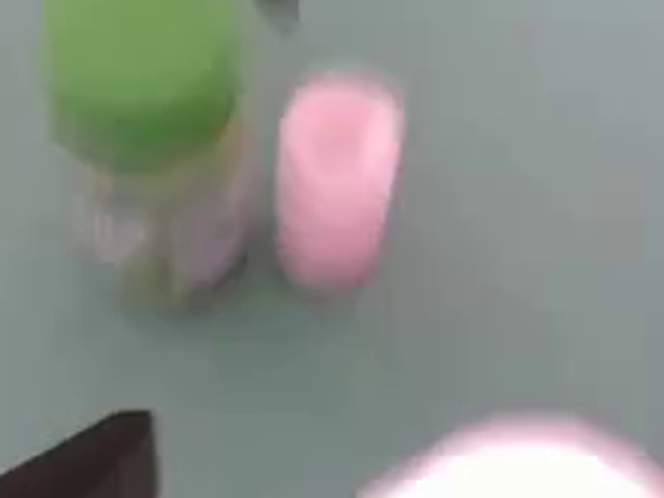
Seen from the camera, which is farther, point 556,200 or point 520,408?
point 556,200

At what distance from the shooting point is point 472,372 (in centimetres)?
29.0

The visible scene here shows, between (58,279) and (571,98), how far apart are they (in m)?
0.183

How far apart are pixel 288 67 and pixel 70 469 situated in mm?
266

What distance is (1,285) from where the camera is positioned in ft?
0.965

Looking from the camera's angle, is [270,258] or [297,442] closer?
[297,442]

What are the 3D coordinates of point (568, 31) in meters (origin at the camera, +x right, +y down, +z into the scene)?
(0.087, -0.079, 0.356)

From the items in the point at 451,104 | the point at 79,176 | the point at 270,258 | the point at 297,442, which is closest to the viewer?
the point at 79,176

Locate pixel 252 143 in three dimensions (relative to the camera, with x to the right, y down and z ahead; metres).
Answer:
(-0.026, -0.034, 0.324)

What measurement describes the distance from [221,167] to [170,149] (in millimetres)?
20

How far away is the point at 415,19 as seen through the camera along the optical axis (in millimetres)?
354

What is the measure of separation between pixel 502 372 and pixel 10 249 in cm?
15.4

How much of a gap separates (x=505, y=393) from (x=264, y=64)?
141mm

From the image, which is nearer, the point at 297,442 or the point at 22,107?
the point at 297,442

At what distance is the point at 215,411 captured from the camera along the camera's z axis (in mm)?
279

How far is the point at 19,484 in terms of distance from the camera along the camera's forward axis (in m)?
0.084

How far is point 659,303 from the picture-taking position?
0.305m

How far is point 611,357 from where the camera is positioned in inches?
11.61

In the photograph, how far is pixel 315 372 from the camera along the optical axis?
0.941 feet

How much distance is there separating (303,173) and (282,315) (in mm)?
57

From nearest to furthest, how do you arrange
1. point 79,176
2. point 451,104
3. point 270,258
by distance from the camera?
point 79,176
point 270,258
point 451,104

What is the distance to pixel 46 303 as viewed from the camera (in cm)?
29.2

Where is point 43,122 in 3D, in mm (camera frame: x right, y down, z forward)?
(-94, -41, 323)
